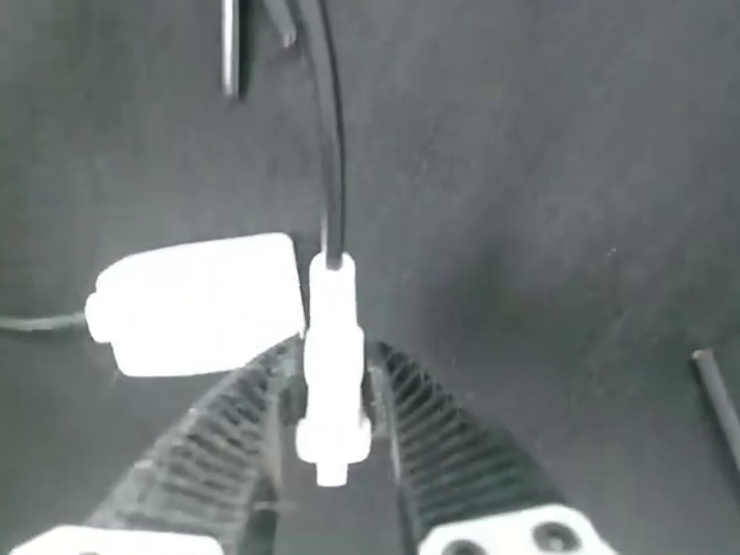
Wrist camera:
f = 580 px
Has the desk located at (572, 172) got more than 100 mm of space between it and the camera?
Yes.
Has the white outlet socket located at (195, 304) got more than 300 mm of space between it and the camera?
No.
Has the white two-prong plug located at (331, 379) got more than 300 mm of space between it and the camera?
No.
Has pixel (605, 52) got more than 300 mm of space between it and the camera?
No.
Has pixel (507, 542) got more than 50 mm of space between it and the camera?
Yes.
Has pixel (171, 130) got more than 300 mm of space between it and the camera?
No.
